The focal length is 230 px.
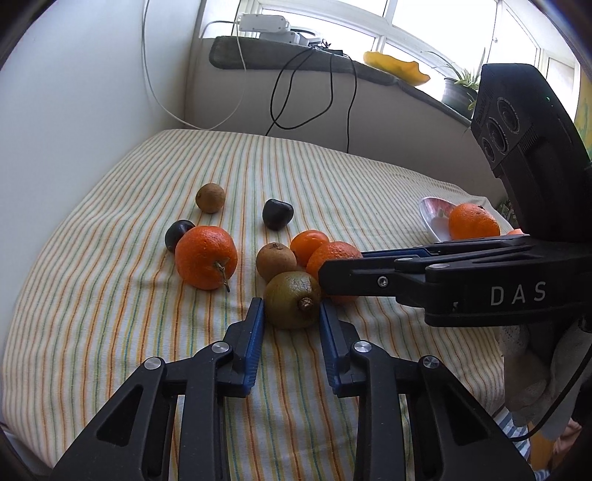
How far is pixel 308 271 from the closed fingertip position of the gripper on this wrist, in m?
0.02

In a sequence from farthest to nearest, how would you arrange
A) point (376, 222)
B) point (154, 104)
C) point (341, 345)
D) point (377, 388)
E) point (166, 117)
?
point (166, 117), point (154, 104), point (376, 222), point (341, 345), point (377, 388)

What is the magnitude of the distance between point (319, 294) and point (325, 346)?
31 millimetres

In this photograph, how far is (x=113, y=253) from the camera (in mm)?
129

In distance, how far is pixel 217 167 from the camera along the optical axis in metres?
0.24

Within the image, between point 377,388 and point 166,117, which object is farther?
point 166,117

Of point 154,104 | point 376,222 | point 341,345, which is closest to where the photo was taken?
point 341,345

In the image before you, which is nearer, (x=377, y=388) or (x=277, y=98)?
(x=377, y=388)

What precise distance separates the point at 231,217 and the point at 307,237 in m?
0.07

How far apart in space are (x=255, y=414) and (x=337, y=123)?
0.53m

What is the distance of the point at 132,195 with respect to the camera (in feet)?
0.59

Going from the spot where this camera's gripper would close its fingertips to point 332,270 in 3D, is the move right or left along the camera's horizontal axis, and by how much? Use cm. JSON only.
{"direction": "right", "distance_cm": 2.1}

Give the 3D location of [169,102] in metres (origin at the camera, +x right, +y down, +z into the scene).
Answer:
(-0.231, -0.273, 0.320)

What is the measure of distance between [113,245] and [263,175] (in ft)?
0.58

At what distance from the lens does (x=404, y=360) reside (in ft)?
0.23

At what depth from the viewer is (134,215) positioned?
0.16 metres

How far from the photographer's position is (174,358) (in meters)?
0.09

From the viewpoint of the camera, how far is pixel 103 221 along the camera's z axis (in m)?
0.15

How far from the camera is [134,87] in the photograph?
0.637 ft

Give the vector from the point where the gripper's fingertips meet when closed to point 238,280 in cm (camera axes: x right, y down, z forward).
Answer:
(-3.3, -1.3, 0.9)

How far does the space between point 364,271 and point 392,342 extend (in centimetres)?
6.4

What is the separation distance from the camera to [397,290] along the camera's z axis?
8.5 centimetres

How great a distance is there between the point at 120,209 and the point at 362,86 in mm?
506

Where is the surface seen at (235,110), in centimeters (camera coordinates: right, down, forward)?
(-11.8, -28.5, 40.5)

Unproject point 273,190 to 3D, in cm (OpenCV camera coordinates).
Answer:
(-1.8, -5.8, 23.1)

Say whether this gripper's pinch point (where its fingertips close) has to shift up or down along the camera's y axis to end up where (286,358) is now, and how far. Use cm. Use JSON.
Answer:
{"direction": "down", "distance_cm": 2.3}

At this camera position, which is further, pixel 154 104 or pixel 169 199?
pixel 154 104
